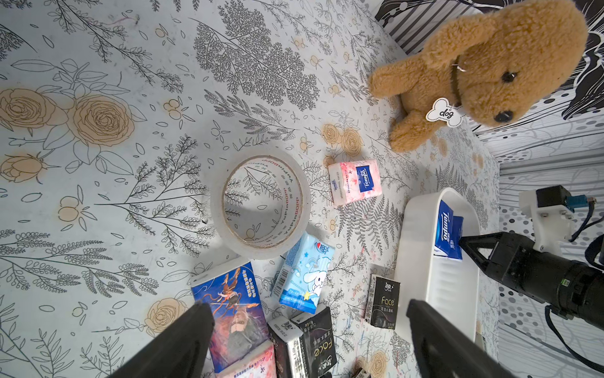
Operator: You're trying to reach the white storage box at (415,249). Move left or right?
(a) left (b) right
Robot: b
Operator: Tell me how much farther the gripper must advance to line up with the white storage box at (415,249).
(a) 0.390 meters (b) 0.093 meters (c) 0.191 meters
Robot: c
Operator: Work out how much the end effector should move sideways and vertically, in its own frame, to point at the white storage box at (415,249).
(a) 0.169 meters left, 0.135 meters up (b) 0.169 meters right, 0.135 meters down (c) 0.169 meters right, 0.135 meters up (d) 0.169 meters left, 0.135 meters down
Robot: b
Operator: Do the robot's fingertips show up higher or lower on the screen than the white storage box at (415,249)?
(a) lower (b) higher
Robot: a
